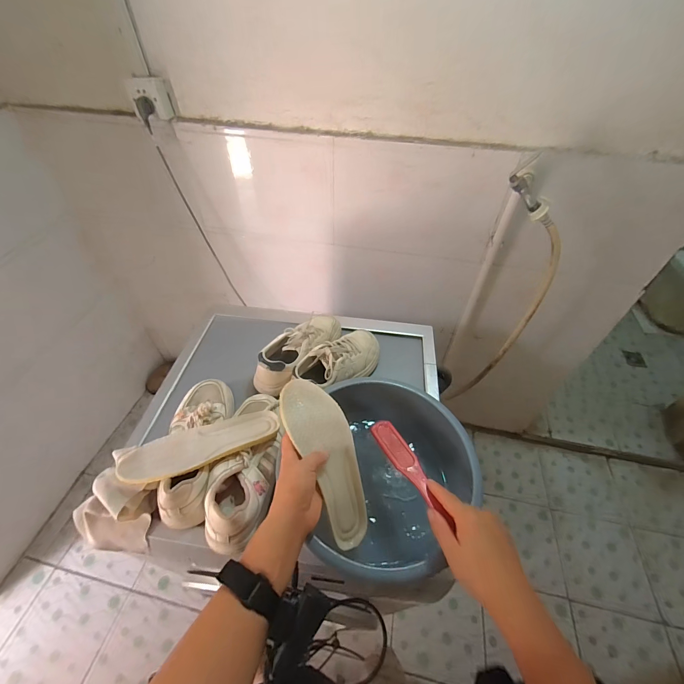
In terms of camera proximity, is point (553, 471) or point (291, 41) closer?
point (291, 41)

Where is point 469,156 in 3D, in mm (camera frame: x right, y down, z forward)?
(311, -454, 782)

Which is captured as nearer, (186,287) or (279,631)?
(279,631)

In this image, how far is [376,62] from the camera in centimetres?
69.4

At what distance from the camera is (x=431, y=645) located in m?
1.016

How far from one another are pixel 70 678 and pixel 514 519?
1556 mm

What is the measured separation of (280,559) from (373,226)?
894mm

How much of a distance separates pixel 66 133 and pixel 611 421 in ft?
8.496

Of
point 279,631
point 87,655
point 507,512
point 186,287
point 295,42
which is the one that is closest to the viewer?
point 279,631

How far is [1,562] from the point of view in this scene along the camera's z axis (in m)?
1.113

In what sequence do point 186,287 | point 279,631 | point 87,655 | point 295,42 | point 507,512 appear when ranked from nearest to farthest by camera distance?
1. point 279,631
2. point 295,42
3. point 87,655
4. point 507,512
5. point 186,287

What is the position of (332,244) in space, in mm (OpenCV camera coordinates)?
(-30, -312, 1028)

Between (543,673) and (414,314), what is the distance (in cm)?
96.9

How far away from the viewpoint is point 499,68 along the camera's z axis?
65.2cm

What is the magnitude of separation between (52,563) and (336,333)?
52.99 inches

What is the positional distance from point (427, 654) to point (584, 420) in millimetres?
1284

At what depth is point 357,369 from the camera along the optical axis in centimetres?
68.5

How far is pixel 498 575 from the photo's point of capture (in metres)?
0.320

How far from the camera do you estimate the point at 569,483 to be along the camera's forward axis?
1435 mm

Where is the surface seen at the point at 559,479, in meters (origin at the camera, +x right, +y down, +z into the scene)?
(0.982, 0.620, 1.447)

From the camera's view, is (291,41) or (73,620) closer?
(291,41)

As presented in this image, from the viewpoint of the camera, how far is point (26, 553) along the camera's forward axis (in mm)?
1161

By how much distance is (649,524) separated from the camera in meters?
1.289
